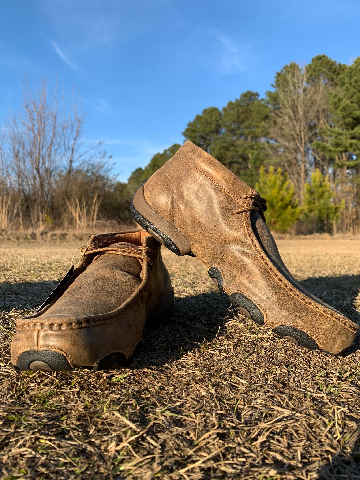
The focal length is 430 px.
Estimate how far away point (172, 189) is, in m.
0.516
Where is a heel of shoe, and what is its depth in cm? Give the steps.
Location: (158, 225)
Edges: (133, 197), (186, 254)
Size in pixels = √((186 − 133)² + (254 − 197)²) = 78 px
Physical size ≈ 9.1 cm
Depth = focal length × physical size ÷ size in pixels = 430 × 9.1 ÷ 78 = 50.2 cm
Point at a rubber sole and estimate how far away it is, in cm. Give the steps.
Location: (217, 276)
Edges: (132, 205), (342, 354)
Size in pixels = √((342 − 132)² + (354 − 205)²) = 257 px
Physical size ≈ 26.9 cm
Depth = focal length × physical size ÷ size in pixels = 430 × 26.9 ÷ 257 = 45.0 cm
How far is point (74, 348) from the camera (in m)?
0.341
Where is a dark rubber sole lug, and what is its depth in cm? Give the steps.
Location: (154, 229)
Edges: (131, 201), (180, 256)
Size in pixels = √((180 − 131)² + (256 − 201)²) = 74 px
Physical size ≈ 8.5 cm
Depth = focal length × physical size ÷ size in pixels = 430 × 8.5 ÷ 74 = 49.4 cm
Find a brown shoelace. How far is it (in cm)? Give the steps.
Location: (119, 251)
Edges: (81, 249), (151, 253)
Size in pixels = √((151 − 81)² + (253 − 249)²) = 70 px
Physical size ≈ 7.6 cm
Depth = focal length × physical size ÷ size in pixels = 430 × 7.6 ÷ 70 = 46.7 cm
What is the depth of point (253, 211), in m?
0.482
